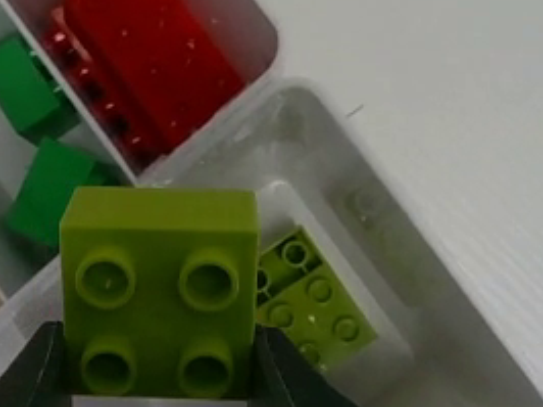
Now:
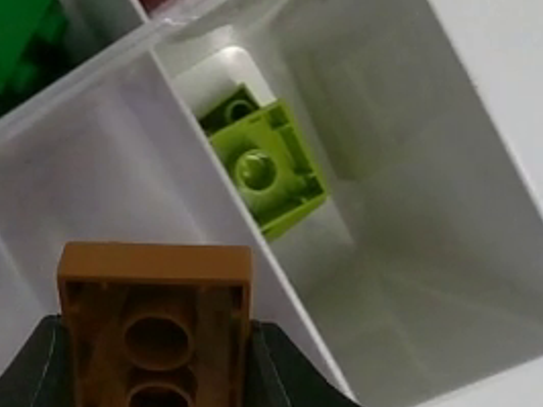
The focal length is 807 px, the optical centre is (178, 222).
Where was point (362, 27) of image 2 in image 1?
[338, 163]
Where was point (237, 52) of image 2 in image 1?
[281, 185]
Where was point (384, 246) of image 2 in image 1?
[429, 353]
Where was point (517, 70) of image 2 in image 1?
out of view
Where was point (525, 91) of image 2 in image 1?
out of view
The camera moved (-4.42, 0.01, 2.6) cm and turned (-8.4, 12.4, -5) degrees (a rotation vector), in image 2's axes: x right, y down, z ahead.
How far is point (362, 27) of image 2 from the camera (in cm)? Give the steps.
In image 1: (338, 163)
Lens distortion: small
Corrected for the turn = (338, 163) rotated by (8.4, -12.4, 5) degrees = (172, 51)
Shift in x = 172 - 362 = -190 px
Pixels from centre = 172 - 178 = -6 px
Depth = (focal length × move right - pixels from centre × move ahead) / shift = (807 × (-4.42) - (-6) × 2.6) / (-190) = (-3566.94 - (-15.6)) / (-190) = -3551.34 / (-190) = 18.7 cm
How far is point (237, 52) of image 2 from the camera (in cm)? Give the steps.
In image 1: (281, 185)
Lens distortion: small
Corrected for the turn = (281, 185) rotated by (8.4, -12.4, 5) degrees = (114, 67)
Shift in x = 114 - 237 = -123 px
Pixels from centre = 114 - 178 = -64 px
Depth = (focal length × move right - pixels from centre × move ahead) / shift = (807 × (-4.42) - (-64) × 2.6) / (-123) = (-3566.94 - (-166.4)) / (-123) = -3400.54 / (-123) = 27.6 cm
